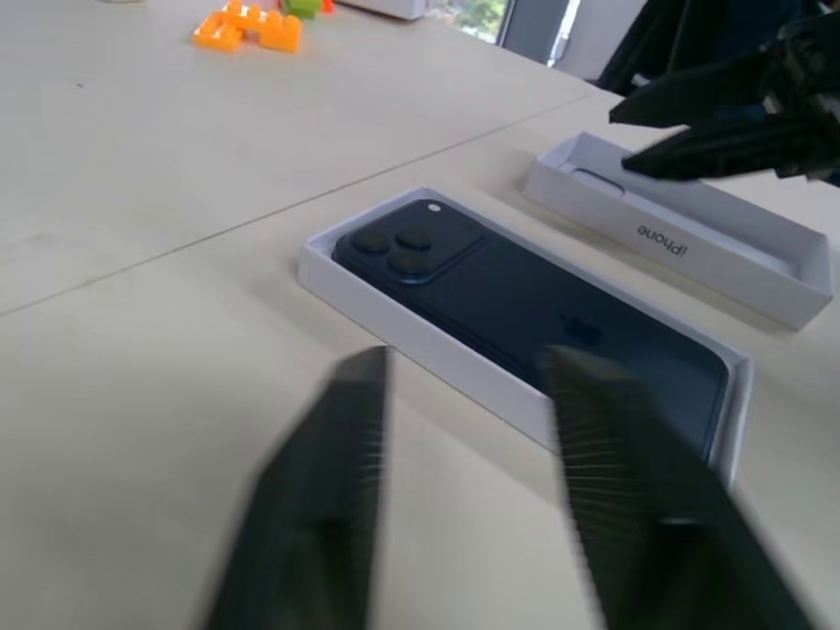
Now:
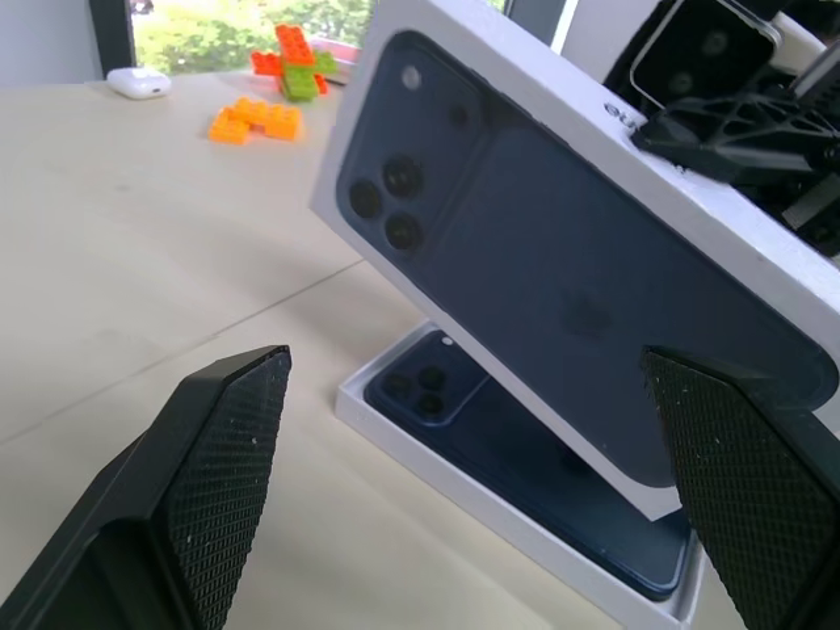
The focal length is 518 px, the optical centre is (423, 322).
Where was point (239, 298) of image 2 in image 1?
[219, 207]
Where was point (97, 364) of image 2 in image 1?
[21, 274]
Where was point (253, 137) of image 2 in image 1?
[246, 46]
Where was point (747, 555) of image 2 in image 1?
on the gripper
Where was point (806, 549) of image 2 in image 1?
on the gripper
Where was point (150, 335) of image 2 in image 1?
[98, 243]
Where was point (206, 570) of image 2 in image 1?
on the gripper
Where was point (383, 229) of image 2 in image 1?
moved
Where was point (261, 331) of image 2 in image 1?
[246, 245]
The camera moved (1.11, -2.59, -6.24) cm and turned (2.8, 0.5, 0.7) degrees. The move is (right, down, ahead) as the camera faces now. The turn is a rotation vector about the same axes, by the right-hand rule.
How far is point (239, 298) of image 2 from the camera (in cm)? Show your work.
Match in image 1: (219, 207)
Lens distortion: small
With the camera's turn undone = (219, 207) rotated by (-2.8, -0.5, -0.7) degrees = (214, 235)
Shift in y = 235 − 298 = -63 px
Pixels from centre = 235 − 322 = -87 px
Depth = (focal length × move down − pixels from centre × move ahead) / shift = (518 × (-2.59) − (-87) × (-6.24)) / (-63) = (-1341.62 − 542.88) / (-63) = -1884.5 / (-63) = 29.9 cm
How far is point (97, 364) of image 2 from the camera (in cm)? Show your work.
Match in image 1: (21, 274)
Lens distortion: too large to triangulate
Estimated depth ≈ 23.6 cm
